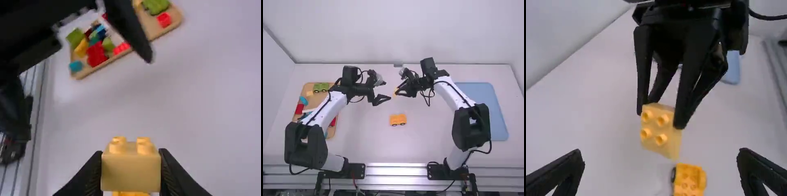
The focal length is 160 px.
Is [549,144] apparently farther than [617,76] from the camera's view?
No

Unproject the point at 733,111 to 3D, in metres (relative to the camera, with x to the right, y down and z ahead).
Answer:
(0.205, 0.034, 0.441)

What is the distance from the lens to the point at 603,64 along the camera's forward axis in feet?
1.623

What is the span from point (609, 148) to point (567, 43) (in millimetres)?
377

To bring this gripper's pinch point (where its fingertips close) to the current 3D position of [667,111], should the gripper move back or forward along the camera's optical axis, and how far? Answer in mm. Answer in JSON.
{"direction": "forward", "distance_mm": 34}

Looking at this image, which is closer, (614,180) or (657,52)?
(657,52)

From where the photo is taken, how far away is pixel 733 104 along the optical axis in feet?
1.508

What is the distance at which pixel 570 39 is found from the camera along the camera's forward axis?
1.655ft

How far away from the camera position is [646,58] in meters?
0.138

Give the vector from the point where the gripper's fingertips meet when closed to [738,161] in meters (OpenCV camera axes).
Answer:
(0.046, 0.002, -0.001)

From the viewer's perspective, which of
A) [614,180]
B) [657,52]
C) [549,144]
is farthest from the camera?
[549,144]

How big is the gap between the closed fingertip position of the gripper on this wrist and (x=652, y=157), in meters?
0.246

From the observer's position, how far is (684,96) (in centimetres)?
11.9

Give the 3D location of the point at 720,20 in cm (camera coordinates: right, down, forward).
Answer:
(4.3, -5.6, 11.2)

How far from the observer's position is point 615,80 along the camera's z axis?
0.453m

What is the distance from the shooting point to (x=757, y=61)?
63.8 cm

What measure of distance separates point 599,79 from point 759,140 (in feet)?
1.479

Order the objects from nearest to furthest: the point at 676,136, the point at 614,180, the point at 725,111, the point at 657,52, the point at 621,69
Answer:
1. the point at 676,136
2. the point at 657,52
3. the point at 614,180
4. the point at 725,111
5. the point at 621,69

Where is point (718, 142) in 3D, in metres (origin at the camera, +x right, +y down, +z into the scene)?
(0.137, 0.101, 0.370)

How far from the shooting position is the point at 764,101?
0.489 meters

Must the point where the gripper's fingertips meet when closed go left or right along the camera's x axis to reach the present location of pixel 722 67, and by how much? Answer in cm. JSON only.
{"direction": "right", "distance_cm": 5.7}

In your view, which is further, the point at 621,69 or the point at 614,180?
the point at 621,69

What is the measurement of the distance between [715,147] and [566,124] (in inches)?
13.26

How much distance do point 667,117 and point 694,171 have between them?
0.215 meters

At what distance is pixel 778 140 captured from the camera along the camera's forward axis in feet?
1.307

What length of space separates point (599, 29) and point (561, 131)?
0.466m

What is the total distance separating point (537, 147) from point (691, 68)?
1.126ft
